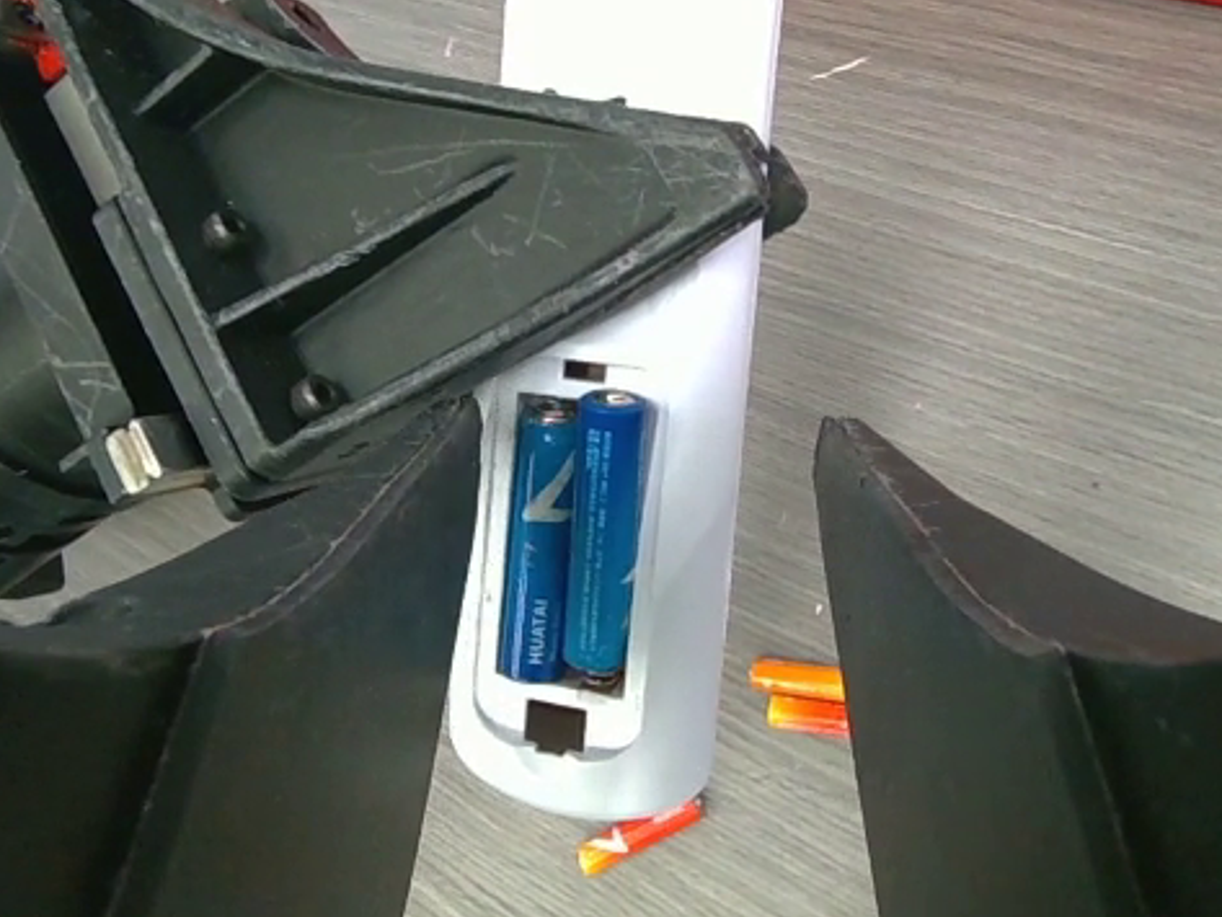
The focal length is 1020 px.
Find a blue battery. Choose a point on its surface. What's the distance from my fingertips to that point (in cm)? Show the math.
Where the fingertips would meet: at (643, 436), depth ≈ 14.9 cm
Blue battery: at (546, 430), depth ≈ 14.9 cm
Forward = object depth - fingertip depth = 14.9 - 14.9 = 0.0 cm
Right of the fingertips ≈ -1.4 cm
Down from the fingertips ≈ -0.1 cm
Straight-line distance = sqrt(forward^2 + right^2 + down^2) = sqrt(0.0^2 + (-1.4)^2 + (-0.1)^2) = 1.4 cm
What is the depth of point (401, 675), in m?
0.108
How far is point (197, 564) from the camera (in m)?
0.087
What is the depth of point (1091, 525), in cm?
32.4
